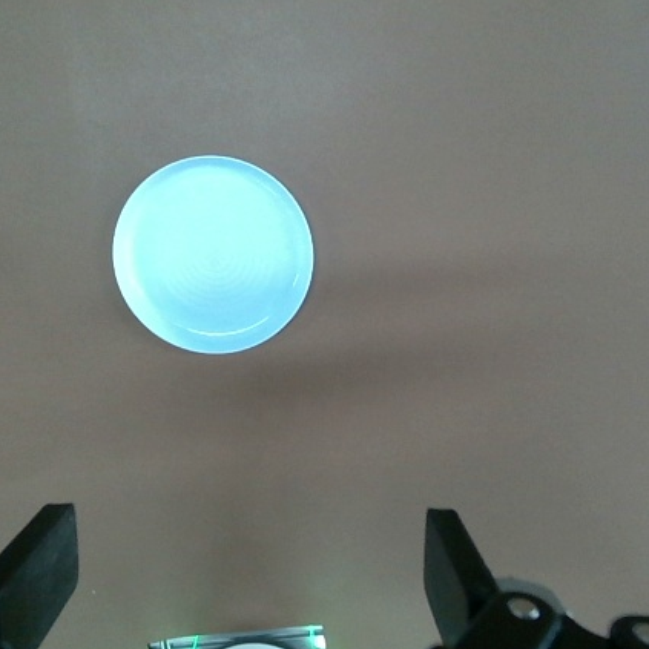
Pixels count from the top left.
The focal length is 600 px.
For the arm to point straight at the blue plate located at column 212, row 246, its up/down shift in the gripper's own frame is 70 mm up.
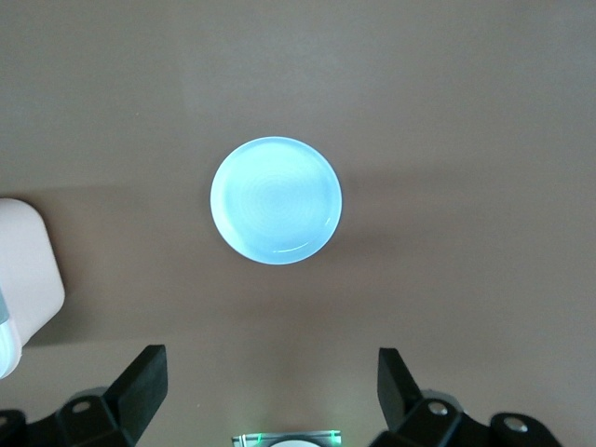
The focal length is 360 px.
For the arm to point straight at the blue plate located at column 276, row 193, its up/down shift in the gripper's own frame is 64 mm up.
